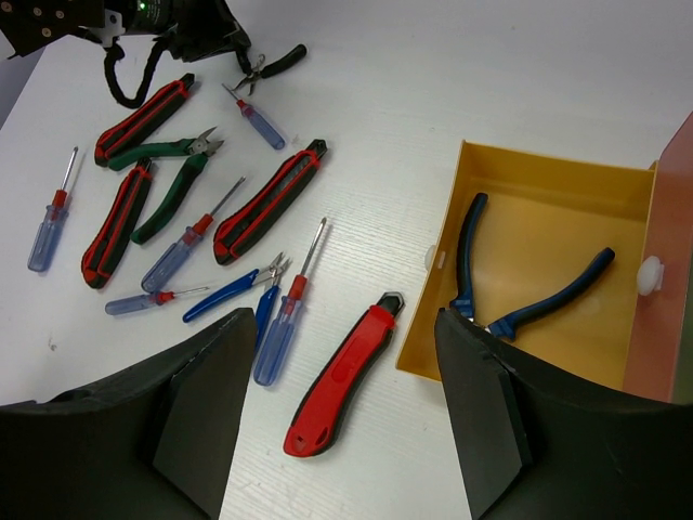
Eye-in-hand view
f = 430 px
Input: Which is nearer the gripper, the blue pliers at (504, 327) or the slim screwdriver at (273, 352)?
Output: the blue pliers
